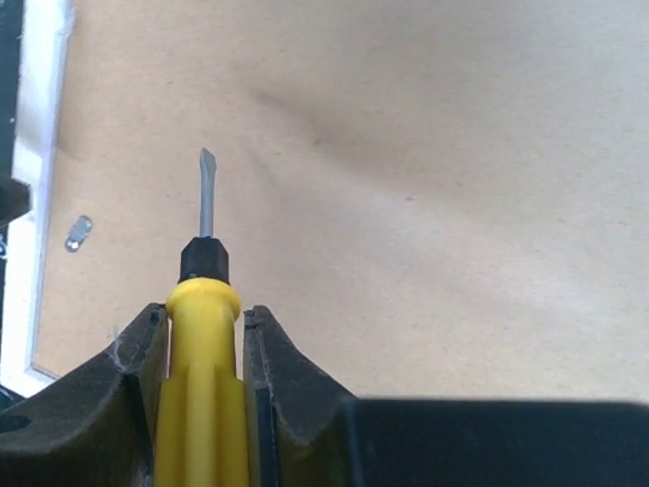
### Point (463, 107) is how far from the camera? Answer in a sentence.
I'd estimate 8.4 inches.

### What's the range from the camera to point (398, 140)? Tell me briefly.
About 8.7 inches from the camera.

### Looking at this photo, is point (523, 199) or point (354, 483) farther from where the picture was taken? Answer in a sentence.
Point (523, 199) lies farther out.

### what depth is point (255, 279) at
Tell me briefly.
Depth: 10.0 inches.

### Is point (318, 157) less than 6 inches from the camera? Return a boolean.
false

